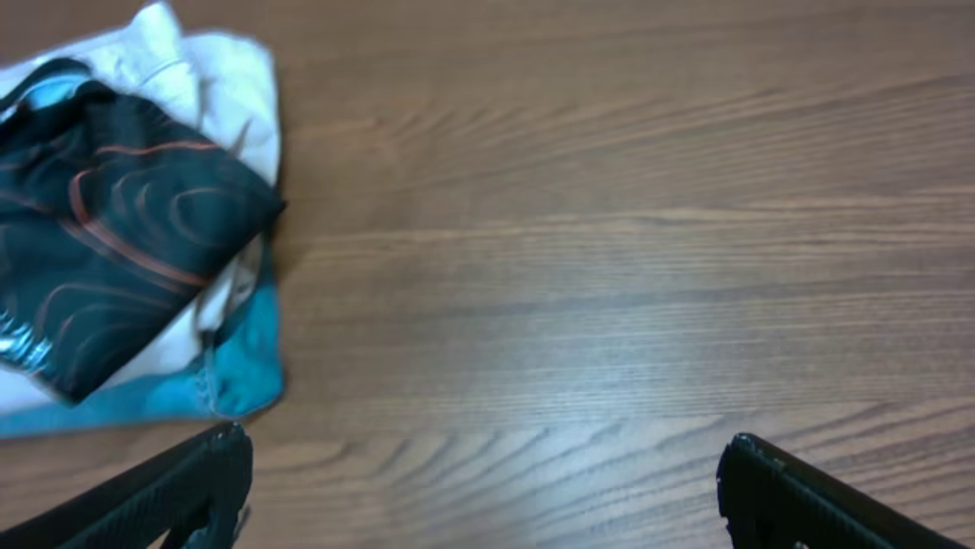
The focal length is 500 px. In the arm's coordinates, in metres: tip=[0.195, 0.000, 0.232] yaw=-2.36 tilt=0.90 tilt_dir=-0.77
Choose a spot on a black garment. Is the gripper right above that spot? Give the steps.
Black garment: at (133, 206)
Going straight down, the gripper lands at: (496, 493)
Offset right in the image ~ -0.196 m
Offset up in the image ~ 0.137 m
Image right, in the arm's axes = (cos(yaw), sin(yaw)) = (cos(-2.36), sin(-2.36)) = (-0.710, -0.704)
Image up, in the arm's axes = (-sin(yaw), cos(yaw)) = (0.704, -0.710)
Move = offset right * image right + offset up * image up = -0.196 * (-0.710, -0.704) + 0.137 * (0.704, -0.710) = (0.236, 0.041) m
New position = tip + move = (0.195, 0.000) + (0.236, 0.041) = (0.431, 0.041) m
Length of the move = sqrt(0.236**2 + 0.041**2) = 0.240 m
Lined up (within 0.02 m)? 0.240 >= 0.02, so no
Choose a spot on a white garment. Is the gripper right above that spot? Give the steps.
White garment: at (168, 66)
Going straight down, the gripper lands at: (496, 493)
Offset right in the image ~ -0.231 m
Offset up in the image ~ 0.271 m
Image right, in the arm's axes = (cos(yaw), sin(yaw)) = (cos(-2.36), sin(-2.36)) = (-0.710, -0.704)
Image up, in the arm's axes = (-sin(yaw), cos(yaw)) = (0.704, -0.710)
Move = offset right * image right + offset up * image up = -0.231 * (-0.710, -0.704) + 0.271 * (0.704, -0.710) = (0.355, -0.030) m
New position = tip + move = (0.195, 0.000) + (0.355, -0.030) = (0.550, -0.030) m
Length of the move = sqrt(0.355**2 + (-0.030)**2) = 0.356 m
Lined up (within 0.02 m)? 0.356 >= 0.02, so no
